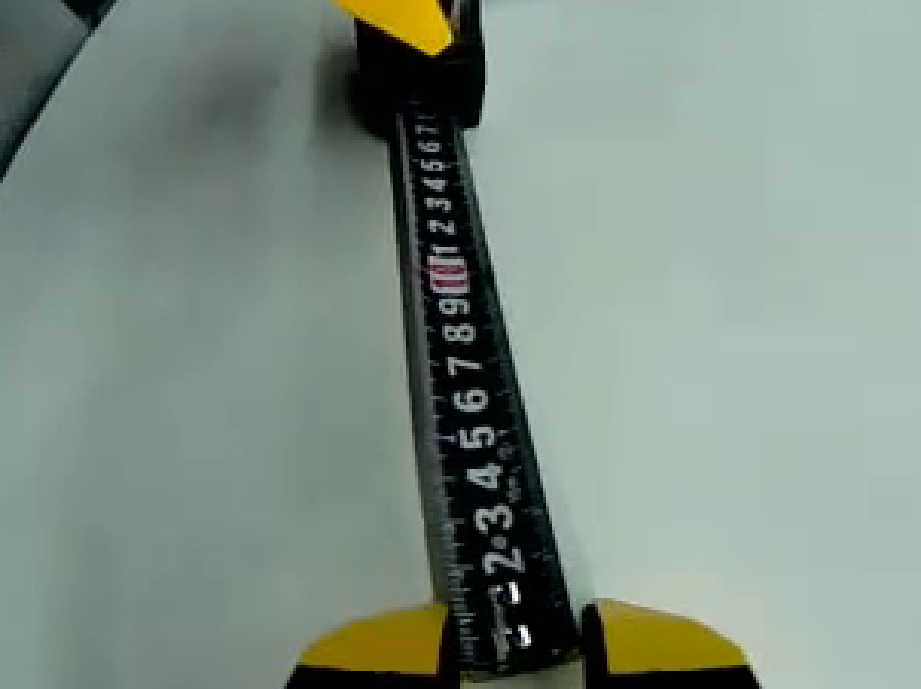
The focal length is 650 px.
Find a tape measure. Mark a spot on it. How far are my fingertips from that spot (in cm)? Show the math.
Where the fingertips would meet: pixel (551, 595), depth ≈ 12.5 cm
Tape measure: pixel (492, 538), depth ≈ 12.0 cm
Ahead = object depth - fingertip depth = 12.0 - 12.5 = -0.5 cm
Right of the fingertips ≈ -1.2 cm
Down from the fingertips ≈ -1.5 cm
Straight-line distance = √(ahead² + right² + down²) = √((-0.5)² + (-1.2)² + (-1.5)²) = 2.0 cm
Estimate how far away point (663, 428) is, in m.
0.157
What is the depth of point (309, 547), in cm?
13.7
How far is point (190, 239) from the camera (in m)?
0.201
